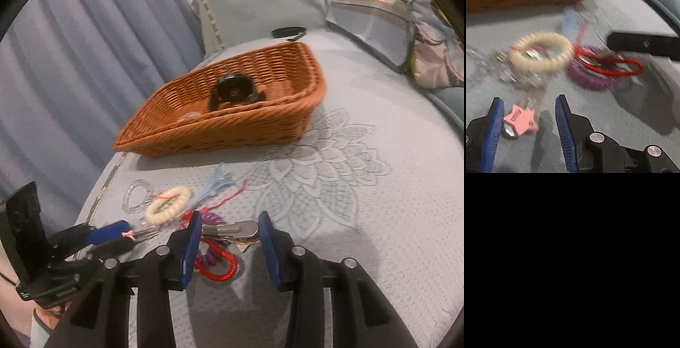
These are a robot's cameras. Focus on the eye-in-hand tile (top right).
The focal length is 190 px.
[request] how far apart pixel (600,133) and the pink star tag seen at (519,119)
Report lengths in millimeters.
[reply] 59 millimeters
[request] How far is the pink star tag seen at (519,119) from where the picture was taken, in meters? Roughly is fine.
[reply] 0.12 meters
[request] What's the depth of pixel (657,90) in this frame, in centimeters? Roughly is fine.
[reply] 21 centimeters
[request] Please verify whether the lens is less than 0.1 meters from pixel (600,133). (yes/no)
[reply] Yes
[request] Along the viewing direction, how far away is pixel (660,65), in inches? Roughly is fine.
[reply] 10 inches
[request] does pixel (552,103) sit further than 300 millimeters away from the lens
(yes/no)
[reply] No
